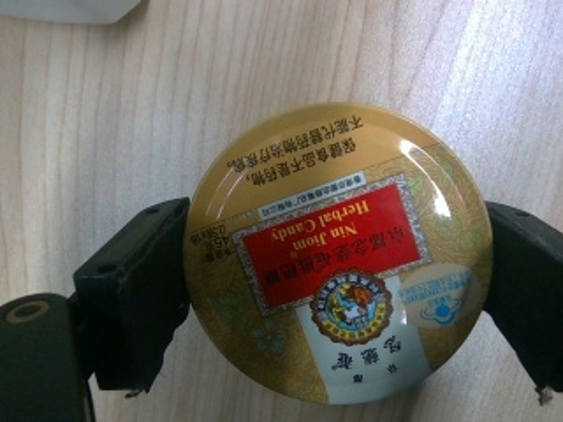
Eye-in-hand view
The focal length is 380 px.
* **lens-to-point [102, 266] distance (millimeters):** 68
* **point [51, 41] compared to point [410, 173], nearer:** point [410, 173]
* **farther one between point [403, 118] and point [204, 403]:** point [204, 403]
* **depth order point [317, 324] vs point [502, 356] - farther:** point [502, 356]
* **the round herbal candy tin located at [340, 255]–point [403, 118] distance (millimeters):** 29
